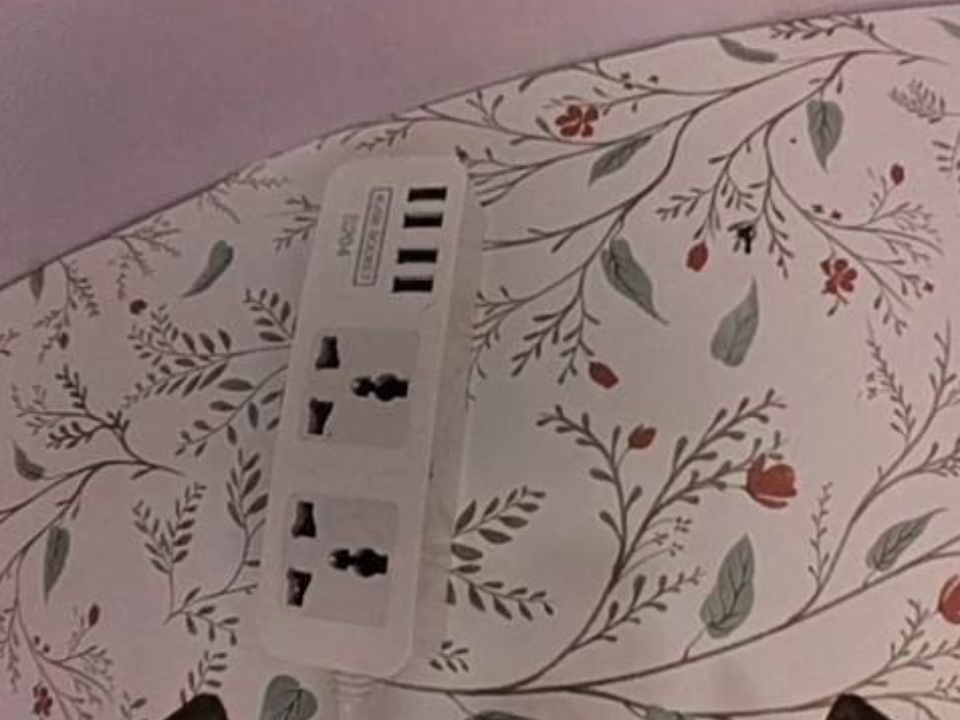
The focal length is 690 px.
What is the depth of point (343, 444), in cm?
19.1
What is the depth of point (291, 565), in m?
0.184
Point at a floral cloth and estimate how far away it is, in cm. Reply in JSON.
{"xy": [823, 339], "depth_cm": 20.9}
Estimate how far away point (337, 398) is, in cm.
19.6
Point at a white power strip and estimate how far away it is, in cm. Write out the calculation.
Pixel: (372, 426)
Endpoints: (284, 404), (463, 423)
Size in the image = √((463 - 284)² + (423 - 404)²) = 180 px
Actual size ≈ 5.4 cm
Distance = focal length · actual size / size in the image = 690 · 5.4 / 180 = 20.7 cm
